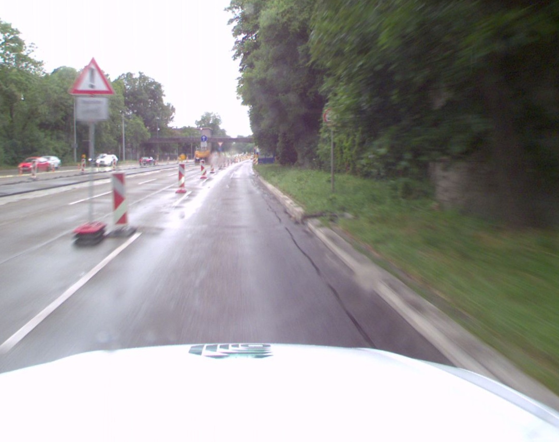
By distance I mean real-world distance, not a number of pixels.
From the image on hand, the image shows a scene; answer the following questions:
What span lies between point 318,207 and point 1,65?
1921 inches

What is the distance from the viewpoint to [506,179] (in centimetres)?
783

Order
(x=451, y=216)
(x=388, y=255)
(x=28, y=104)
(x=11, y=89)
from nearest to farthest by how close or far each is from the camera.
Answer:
(x=388, y=255) < (x=451, y=216) < (x=11, y=89) < (x=28, y=104)

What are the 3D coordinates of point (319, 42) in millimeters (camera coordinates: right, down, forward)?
(673, -3098, 8594)

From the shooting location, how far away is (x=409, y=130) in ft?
24.8

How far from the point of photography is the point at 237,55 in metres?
43.7

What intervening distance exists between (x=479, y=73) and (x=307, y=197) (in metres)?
7.70

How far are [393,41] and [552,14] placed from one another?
78.1 inches

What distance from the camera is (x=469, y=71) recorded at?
680cm

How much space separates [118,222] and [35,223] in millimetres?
2606

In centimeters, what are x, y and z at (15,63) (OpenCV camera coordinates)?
(-2765, -1616, 4805)

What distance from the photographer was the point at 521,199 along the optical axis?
779 centimetres

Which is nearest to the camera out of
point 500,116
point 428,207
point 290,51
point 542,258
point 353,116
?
point 542,258

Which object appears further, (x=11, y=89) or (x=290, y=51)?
(x=11, y=89)

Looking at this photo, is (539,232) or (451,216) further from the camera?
(451,216)

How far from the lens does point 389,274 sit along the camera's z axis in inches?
241

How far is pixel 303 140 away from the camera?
110 feet

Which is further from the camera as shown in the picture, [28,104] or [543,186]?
[28,104]

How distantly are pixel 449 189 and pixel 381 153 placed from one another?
2.42 meters

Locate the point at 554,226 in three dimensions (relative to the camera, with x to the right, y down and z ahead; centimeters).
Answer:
(412, 3, 826)

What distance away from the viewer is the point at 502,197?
25.9ft

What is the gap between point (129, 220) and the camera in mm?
9766

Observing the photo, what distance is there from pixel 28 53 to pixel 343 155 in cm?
4709
